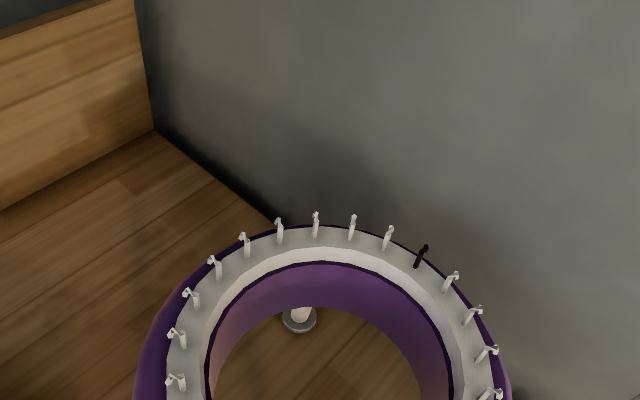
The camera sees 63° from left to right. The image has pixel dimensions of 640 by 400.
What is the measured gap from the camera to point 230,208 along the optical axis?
621 mm

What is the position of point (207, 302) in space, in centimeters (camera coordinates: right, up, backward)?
(-7.1, -6.4, -33.0)

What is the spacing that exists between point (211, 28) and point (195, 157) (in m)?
0.219

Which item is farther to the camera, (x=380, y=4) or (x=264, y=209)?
(x=264, y=209)

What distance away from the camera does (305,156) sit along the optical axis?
54.0 centimetres

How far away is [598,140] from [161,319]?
0.297m

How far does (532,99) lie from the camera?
1.121 feet

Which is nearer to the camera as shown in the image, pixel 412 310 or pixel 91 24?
pixel 412 310

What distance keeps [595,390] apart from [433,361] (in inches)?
7.20

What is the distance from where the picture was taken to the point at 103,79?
1.926 ft

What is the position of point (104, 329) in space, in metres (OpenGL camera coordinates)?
(-0.207, -0.124, -0.505)

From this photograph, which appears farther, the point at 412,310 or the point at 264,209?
the point at 264,209

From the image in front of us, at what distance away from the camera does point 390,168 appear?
0.465 m

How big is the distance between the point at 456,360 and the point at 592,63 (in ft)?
0.643

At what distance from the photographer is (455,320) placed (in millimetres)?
342

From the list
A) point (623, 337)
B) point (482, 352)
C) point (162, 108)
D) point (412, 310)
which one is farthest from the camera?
point (162, 108)

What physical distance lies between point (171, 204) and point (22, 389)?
239 millimetres

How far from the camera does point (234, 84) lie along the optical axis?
21.90 inches

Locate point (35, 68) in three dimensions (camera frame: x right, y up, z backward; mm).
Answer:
(-280, 129, -517)

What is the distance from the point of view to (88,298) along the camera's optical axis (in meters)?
0.524

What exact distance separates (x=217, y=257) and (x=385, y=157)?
0.580 ft

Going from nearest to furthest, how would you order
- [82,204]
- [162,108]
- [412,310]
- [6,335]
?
[412,310], [6,335], [82,204], [162,108]

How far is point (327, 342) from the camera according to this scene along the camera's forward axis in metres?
0.522
